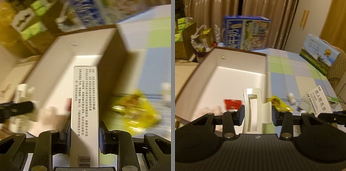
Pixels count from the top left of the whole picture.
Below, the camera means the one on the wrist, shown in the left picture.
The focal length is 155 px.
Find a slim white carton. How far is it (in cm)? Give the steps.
Location: (84, 106)
Edge pixels: (71, 117), (98, 116)
Size in pixels = √((98 − 71)² + (117 − 116)²) = 27 px
Real size ≈ 2.3 cm
Distance = focal length × real size / size in pixels = 155 × 2.3 / 27 = 13.2 cm
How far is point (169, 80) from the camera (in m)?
0.34
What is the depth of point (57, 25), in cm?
128.5
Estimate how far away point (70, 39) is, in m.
0.52
